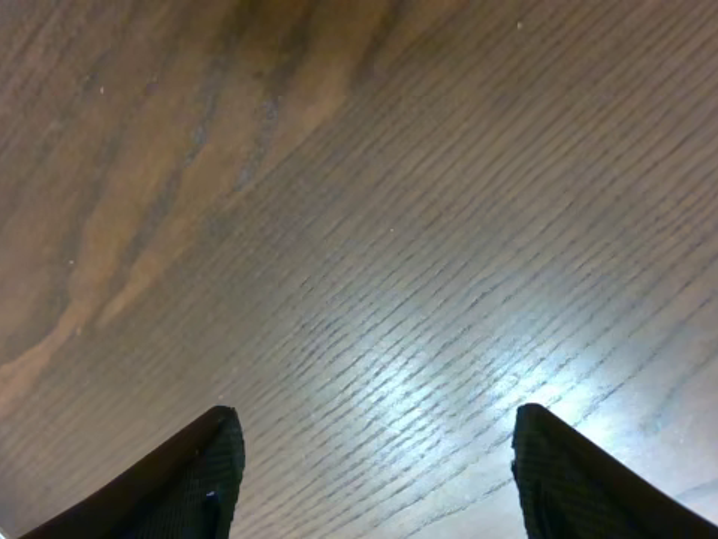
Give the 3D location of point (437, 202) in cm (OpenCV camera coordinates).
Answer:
(2.8, -2.4, 17.4)

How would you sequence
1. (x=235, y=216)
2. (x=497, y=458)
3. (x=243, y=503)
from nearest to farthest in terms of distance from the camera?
(x=235, y=216) < (x=497, y=458) < (x=243, y=503)

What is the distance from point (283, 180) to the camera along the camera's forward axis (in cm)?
17.7

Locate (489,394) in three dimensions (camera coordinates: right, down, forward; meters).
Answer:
(0.053, 0.051, 0.196)

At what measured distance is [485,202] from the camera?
172mm

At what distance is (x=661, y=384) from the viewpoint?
186 mm

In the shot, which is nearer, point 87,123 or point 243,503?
point 87,123

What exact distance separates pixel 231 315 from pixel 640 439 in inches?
6.87

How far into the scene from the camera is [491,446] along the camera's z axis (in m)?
0.204

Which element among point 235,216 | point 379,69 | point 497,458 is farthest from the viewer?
point 497,458

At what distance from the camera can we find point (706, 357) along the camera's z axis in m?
0.181

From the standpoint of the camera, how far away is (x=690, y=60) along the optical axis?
0.494 feet

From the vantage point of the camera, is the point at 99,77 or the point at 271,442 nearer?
the point at 99,77

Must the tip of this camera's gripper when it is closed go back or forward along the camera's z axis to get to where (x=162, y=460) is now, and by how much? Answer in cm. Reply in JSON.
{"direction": "back", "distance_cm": 2.1}

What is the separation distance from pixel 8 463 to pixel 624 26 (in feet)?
1.039

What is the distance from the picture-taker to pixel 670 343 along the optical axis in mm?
181

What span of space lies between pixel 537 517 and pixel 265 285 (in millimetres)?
135

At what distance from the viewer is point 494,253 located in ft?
0.582

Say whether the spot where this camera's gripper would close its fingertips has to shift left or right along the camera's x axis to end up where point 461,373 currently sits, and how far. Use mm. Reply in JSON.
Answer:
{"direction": "right", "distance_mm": 39}

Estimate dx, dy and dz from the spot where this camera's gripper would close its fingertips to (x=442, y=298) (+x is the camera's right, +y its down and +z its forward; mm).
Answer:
(30, -23, 90)

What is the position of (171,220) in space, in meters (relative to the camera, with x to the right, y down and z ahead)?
(-0.072, -0.019, 0.187)

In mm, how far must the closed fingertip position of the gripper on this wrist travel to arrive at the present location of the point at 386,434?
119

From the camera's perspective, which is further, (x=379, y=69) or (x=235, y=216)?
(x=235, y=216)

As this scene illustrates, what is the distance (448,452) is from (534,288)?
8.1 cm

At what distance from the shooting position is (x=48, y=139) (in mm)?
182

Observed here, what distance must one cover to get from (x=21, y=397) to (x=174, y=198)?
125mm

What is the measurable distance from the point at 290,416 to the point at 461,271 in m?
0.097
